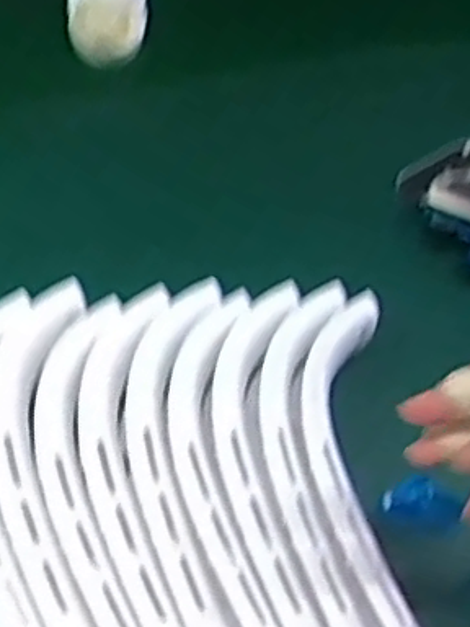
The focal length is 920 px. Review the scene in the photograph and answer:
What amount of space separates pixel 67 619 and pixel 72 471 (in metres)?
0.063

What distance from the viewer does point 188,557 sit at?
363mm

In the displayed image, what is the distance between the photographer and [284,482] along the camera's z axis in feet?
1.271

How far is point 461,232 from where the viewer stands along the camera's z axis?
1.643 feet

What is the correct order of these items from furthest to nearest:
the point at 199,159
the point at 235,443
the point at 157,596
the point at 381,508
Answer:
1. the point at 199,159
2. the point at 381,508
3. the point at 235,443
4. the point at 157,596

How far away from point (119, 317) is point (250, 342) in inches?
2.44

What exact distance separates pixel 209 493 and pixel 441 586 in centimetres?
12.5

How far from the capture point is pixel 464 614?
1.355ft

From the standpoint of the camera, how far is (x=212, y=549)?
36.6cm

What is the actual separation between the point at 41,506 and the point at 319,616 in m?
0.122

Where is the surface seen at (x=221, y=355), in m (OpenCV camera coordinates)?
(-0.007, 0.020, 0.428)

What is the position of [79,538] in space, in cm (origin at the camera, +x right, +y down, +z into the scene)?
(-6.4, 9.2, 36.5)

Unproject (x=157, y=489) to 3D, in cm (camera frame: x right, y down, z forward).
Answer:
(-3.2, 7.3, 37.6)

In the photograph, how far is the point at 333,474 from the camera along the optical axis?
391 millimetres

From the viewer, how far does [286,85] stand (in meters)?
0.601

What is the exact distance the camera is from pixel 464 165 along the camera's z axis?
53.7 cm

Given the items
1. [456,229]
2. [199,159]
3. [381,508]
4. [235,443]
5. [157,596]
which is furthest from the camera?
[199,159]

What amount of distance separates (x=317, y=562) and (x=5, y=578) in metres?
0.127

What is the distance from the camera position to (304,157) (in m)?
0.643

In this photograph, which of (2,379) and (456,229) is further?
(456,229)

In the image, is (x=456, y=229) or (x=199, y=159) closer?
(x=456, y=229)

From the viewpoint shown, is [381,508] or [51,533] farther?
[381,508]

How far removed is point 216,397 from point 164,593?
95 millimetres
